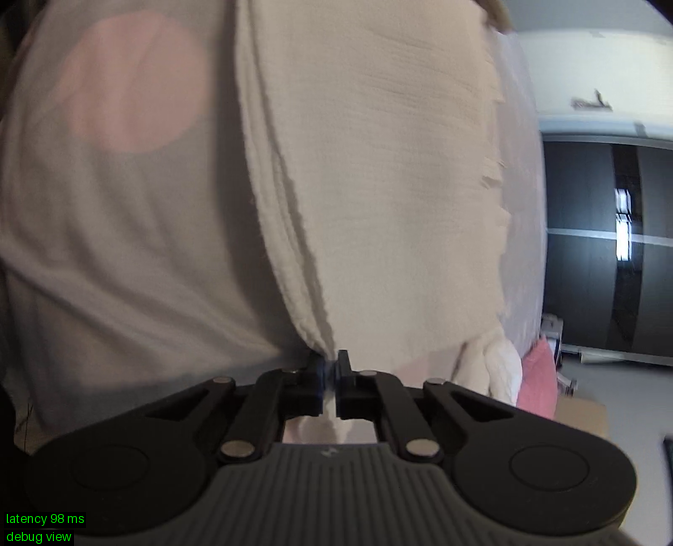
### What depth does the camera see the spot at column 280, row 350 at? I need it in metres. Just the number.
0.143

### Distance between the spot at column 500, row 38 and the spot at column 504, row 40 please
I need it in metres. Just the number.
0.110

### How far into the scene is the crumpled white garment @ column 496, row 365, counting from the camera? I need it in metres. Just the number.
0.372

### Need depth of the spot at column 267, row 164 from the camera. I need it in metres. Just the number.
0.127

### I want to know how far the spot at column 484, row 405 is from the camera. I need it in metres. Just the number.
0.072

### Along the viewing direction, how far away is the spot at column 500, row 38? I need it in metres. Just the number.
0.600

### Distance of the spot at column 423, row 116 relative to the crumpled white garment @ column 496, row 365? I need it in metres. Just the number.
0.330

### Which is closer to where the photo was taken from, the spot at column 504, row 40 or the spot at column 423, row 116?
spot at column 423, row 116

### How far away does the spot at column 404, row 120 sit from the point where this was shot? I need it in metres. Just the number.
0.184

